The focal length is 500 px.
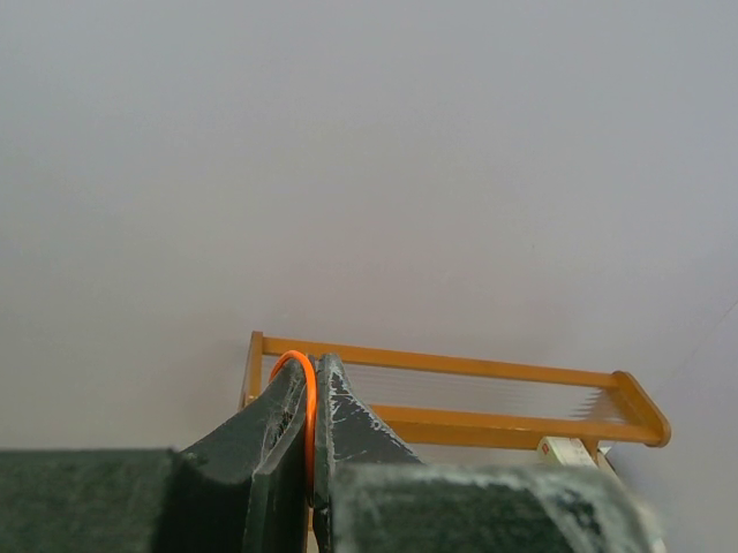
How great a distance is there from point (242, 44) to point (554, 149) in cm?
33.0

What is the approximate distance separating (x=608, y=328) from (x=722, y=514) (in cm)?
36.8

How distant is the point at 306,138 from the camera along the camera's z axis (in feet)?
1.538

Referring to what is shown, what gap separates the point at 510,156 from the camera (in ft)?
1.724

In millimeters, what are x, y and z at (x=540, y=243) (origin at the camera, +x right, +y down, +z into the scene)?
(205, -39, 606)

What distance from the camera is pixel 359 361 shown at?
0.570 metres

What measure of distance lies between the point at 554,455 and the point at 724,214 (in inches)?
14.97

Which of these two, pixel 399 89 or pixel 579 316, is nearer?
pixel 399 89

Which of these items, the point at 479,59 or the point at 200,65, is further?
the point at 479,59

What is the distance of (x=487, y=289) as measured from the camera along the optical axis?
633 mm

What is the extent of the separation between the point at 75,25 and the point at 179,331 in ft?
1.073

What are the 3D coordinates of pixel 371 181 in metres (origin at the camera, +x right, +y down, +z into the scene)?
(0.002, -0.097, 0.510)

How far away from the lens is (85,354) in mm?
566

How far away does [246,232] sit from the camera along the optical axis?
1.685 feet

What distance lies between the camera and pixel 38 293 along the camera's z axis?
19.92 inches

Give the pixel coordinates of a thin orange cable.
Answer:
(311, 386)

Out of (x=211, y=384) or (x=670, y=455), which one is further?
(x=670, y=455)

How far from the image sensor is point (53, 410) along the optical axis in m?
0.608
